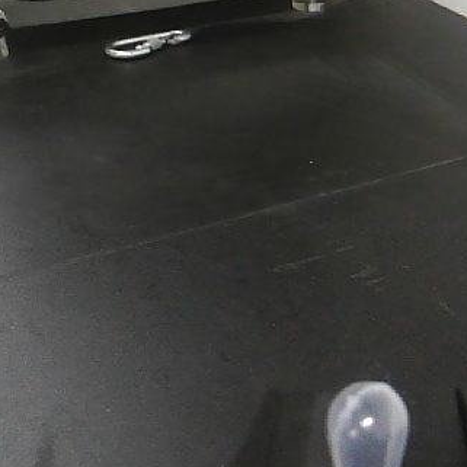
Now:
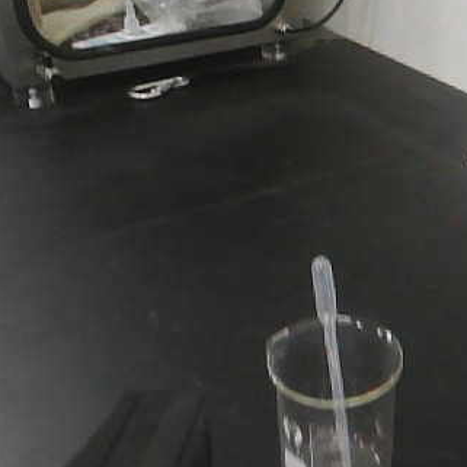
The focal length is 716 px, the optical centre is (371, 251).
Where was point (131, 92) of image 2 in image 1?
[109, 48]
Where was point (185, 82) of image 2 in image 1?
[185, 36]
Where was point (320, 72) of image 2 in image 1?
[367, 30]
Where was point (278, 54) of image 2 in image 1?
[313, 4]
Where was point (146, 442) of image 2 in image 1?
on the gripper
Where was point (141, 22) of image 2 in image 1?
out of view
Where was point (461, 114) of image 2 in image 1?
out of view
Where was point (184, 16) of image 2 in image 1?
out of view
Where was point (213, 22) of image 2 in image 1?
out of view
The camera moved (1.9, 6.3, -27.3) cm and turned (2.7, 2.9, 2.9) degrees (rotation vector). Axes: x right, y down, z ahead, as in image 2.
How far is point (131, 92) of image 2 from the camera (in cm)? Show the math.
Match in image 1: (109, 48)
Lens distortion: small
With the camera's turn undone = (109, 48) rotated by (-2.7, -2.9, -2.9) degrees = (61, 95)
Disparity in x = 61 − 131 = -70 px
Pixels from centre = 61 − 371 = -310 px
Depth = (focal length × move right − pixels from centre × move ahead) ÷ disparity = (716 × 1.9 − (-310) × (-27.3)) ÷ (-70) = (1360.4 − 8463) ÷ (-70) = -7102.6 ÷ (-70) = 101.5 cm
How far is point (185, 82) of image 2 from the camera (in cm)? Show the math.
Match in image 1: (185, 36)
Lens distortion: small
With the camera's turn undone = (185, 36) rotated by (-2.7, -2.9, -2.9) degrees = (139, 80)
Disparity in x = 139 − 185 = -46 px
Pixels from centre = 139 − 371 = -232 px
Depth = (focal length × move right − pixels from centre × move ahead) ÷ disparity = (716 × 1.9 − (-232) × (-27.3)) ÷ (-46) = (1360.4 − 6333.6) ÷ (-46) = -4973.2 ÷ (-46) = 108.1 cm
